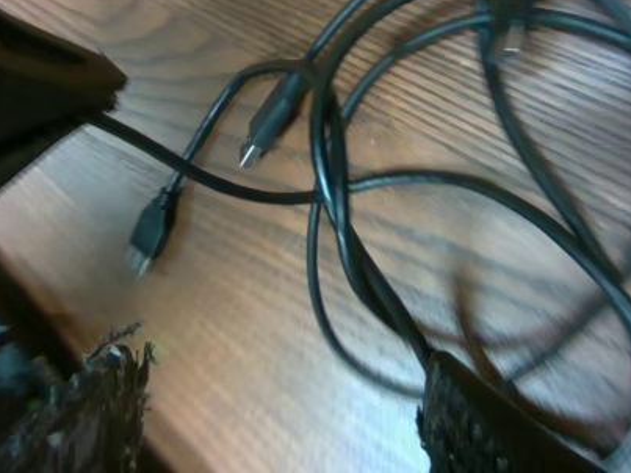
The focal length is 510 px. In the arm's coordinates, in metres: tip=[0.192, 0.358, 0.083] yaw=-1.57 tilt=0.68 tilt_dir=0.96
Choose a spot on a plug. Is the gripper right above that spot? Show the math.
Plug: pixel (149, 237)
Where the gripper would land: (442, 278)
Error right in the picture: about -0.143 m
Error up in the picture: about 0.001 m
Picture right, in the arm's axes = (cos(yaw), sin(yaw)) = (cos(-1.57), sin(-1.57)) = (0.001, -1.000)
Picture up, in the arm's axes = (-sin(yaw), cos(yaw)) = (1.000, 0.001)
Move = error right * picture right + error up * picture up = -0.143 * (0.001, -1.000) + 0.001 * (1.000, 0.001) = (0.001, 0.143) m
Goal = tip + move = (0.192, 0.358) + (0.001, 0.143) = (0.193, 0.501) m
Distance to move = sqrt(0.001^2 + 0.143^2) = 0.143 m
Lined up (within 0.02 m)? 0.143 >= 0.02, so no
